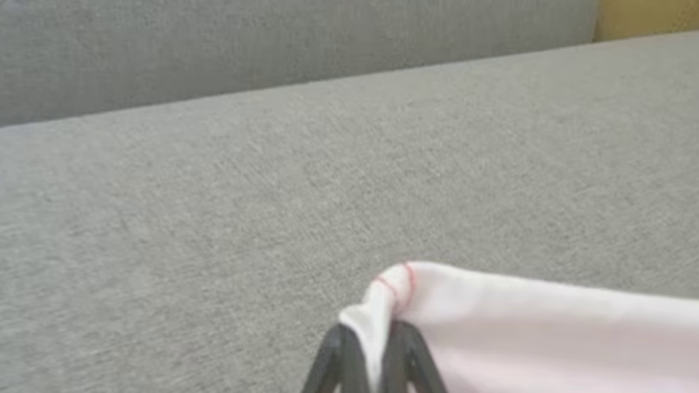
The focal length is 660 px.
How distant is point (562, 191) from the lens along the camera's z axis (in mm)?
213

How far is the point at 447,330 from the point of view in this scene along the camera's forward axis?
14.1 cm

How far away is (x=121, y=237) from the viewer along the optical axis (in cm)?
16.8

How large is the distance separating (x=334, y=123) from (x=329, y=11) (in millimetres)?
176

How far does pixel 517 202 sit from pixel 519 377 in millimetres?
73

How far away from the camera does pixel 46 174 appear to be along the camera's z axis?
0.183 meters

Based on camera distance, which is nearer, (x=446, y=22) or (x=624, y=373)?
(x=624, y=373)

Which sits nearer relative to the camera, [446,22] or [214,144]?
[214,144]

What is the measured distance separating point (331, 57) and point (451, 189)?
207mm

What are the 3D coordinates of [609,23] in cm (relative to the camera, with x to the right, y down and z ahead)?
(21.6, -14.2, 55.9)

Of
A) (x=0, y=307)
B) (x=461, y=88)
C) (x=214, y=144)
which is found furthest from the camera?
(x=461, y=88)

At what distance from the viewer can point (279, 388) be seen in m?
0.142

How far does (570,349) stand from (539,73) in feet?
0.528

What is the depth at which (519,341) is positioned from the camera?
0.145 m

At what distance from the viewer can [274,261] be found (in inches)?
6.67

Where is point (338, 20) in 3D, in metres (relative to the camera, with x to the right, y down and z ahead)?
(-0.006, -0.098, 0.386)

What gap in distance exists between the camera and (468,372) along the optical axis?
0.463 feet

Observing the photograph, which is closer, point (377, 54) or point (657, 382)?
point (657, 382)

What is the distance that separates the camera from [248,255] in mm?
170

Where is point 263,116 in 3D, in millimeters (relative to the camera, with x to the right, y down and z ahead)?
(-28, -26, 222)

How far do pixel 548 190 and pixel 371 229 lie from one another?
66 mm

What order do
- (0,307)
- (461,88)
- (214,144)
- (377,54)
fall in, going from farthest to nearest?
(377,54) → (461,88) → (214,144) → (0,307)

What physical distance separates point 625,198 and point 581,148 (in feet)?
0.087
